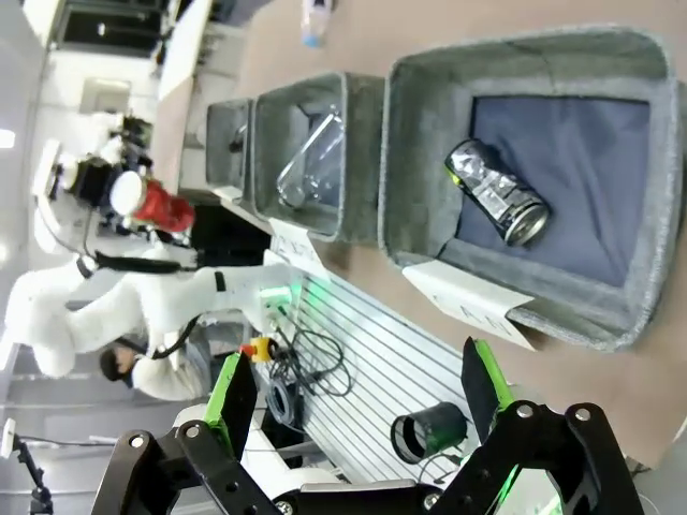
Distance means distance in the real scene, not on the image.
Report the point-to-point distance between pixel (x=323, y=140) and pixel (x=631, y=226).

Somewhere around 50.9 centimetres.

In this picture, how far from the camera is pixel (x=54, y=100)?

That's 402.6 centimetres.

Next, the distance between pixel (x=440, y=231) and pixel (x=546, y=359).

It's about 18.8 centimetres.

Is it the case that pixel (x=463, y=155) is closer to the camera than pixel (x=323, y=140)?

Yes.

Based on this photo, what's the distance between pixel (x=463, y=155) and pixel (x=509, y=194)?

I'd say 6.8 centimetres.

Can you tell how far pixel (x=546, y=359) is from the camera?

I'd say 33.9 centimetres.

